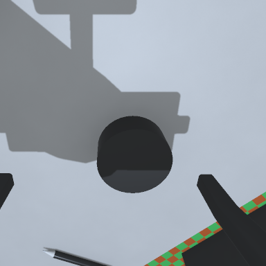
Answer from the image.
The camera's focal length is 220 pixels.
- How deep is the pen relative to the fingertips, in the gripper's pointing direction (millimeters)? Number only.
= 61
- Left or right: which way must the jaws travel to line up with the pen?
= left
- Camera frame question: should the TCP go up or down to point at the pen?
= down
